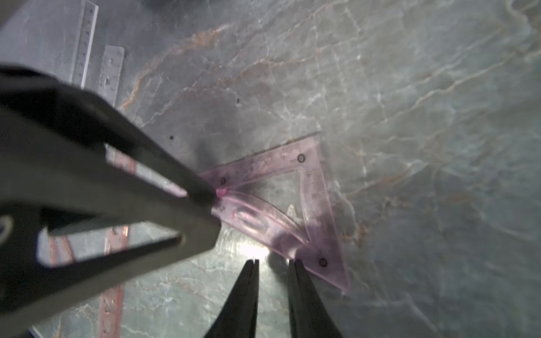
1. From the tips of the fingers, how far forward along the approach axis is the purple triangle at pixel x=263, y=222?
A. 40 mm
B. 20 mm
B. 20 mm
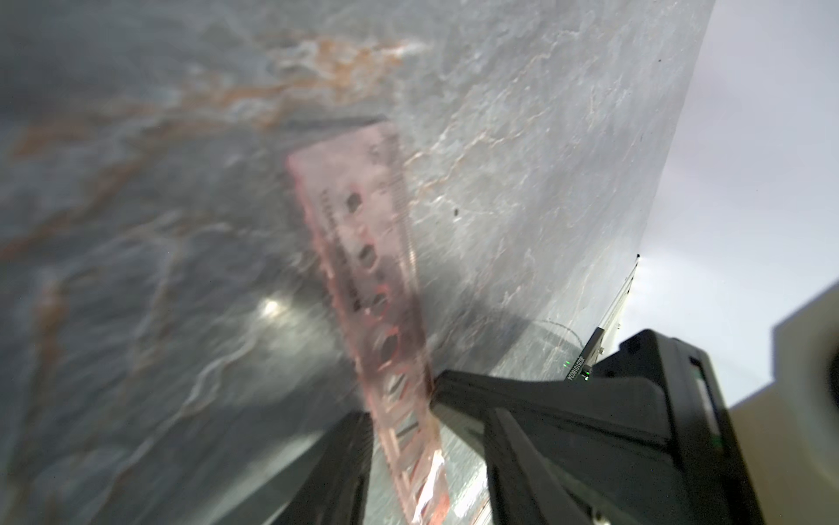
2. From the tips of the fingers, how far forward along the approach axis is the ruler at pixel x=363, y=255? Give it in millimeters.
7 mm
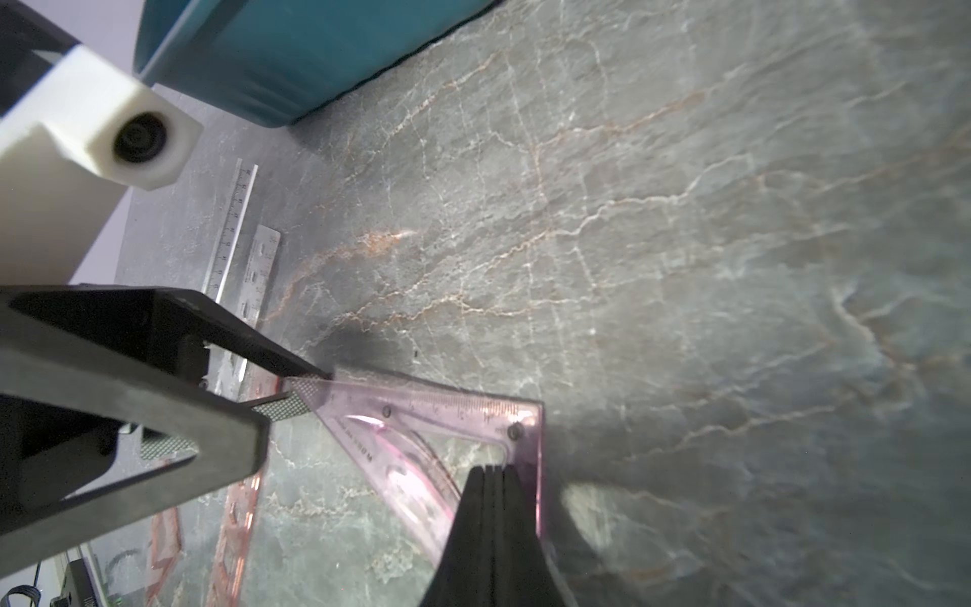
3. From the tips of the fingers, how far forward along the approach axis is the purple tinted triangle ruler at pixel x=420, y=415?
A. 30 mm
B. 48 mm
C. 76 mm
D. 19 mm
A. 30 mm
